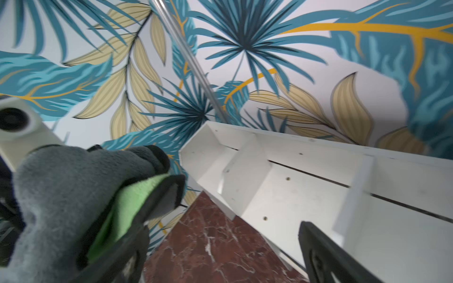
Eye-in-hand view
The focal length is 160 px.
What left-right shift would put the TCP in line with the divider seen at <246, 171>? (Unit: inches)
1.9 right
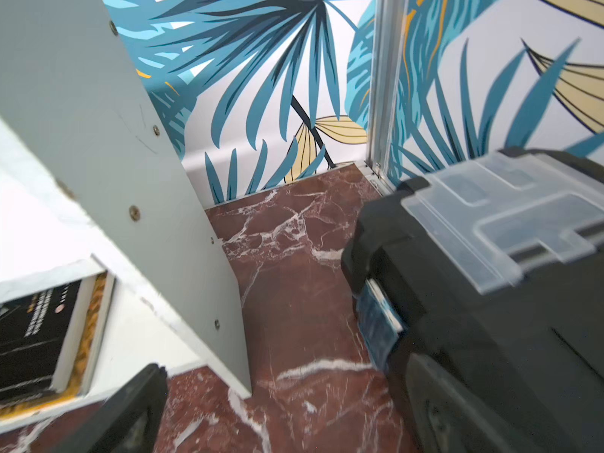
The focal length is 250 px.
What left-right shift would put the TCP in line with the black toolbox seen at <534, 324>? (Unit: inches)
4.9 right
